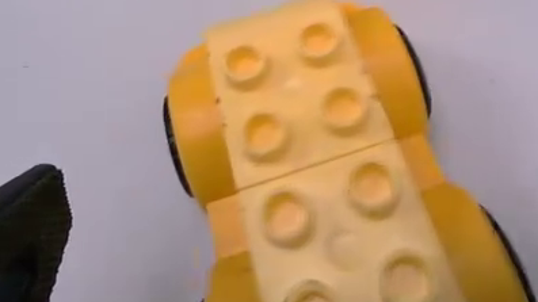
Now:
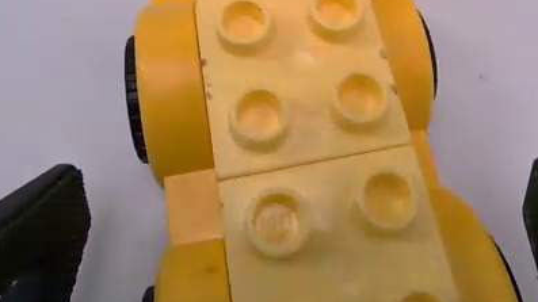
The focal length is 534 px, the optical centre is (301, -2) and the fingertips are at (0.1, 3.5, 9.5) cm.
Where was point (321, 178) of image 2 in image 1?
[318, 175]
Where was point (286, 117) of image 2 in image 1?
[285, 132]
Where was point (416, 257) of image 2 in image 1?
[405, 233]
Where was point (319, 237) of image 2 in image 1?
[321, 225]
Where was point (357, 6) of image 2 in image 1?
[334, 34]
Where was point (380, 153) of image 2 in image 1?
[366, 150]
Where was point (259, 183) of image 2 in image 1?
[268, 187]
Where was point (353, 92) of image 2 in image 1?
[338, 104]
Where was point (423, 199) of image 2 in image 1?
[403, 179]
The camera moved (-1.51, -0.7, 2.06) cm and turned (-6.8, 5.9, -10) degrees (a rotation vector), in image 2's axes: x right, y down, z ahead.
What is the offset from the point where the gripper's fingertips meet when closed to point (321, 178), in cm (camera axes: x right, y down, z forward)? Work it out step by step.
Match in image 1: (318, 175)
Lens distortion: small
Corrected for the turn = (318, 175) rotated by (6.8, -5.9, 10) degrees = (239, 103)
Parallax in x = 239 − 321 = -82 px
Pixels from centre = 239 − 301 = -62 px
Depth = (focal length × move right − pixels from centre × move ahead) / parallax = (534 × (-1.51) − (-62) × 2.06) / (-82) = (-806.34 − (-127.72)) / (-82) = -678.62 / (-82) = 8.3 cm
Right of the camera = (x − centre x) × depth / focal length = (321 − 301) × 8.3 / 534 = 0.3 cm
Down from the camera = (y − centre y) × depth / focal length = (178 − (-2)) × 8.3 / 534 = 2.8 cm
From the fingertips = (right, down, depth) − fingertips = (0.3, 2.8, 8.3) − (0.1, 3.5, 9.5) = (0.2, -0.7, -1.2) cm
If I closed now, would that point be between the fingertips? maybe
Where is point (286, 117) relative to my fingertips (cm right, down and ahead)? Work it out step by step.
Match in image 1: (285, 132)
Lens distortion: small
Corrected for the turn = (285, 132) rotated by (6.8, -5.9, 10) degrees = (213, 58)
Parallax in x = 213 − 286 = -73 px
Pixels from centre = 213 − 301 = -88 px
Depth = (focal length × move right − pixels from centre × move ahead) / parallax = (534 × (-1.51) − (-88) × 2.06) / (-73) = (-806.34 − (-181.28)) / (-73) = -625.06 / (-73) = 8.6 cm
Right of the camera = (x − centre x) × depth / focal length = (286 − 301) × 8.6 / 534 = -0.2 cm
Down from the camera = (y − centre y) × depth / focal length = (117 − (-2)) × 8.6 / 534 = 1.9 cm
From the fingertips = (right, down, depth) − fingertips = (-0.2, 1.9, 8.6) − (0.1, 3.5, 9.5) = (-0.3, -1.6, -0.9) cm
If I closed now, would that point be between the fingertips? no
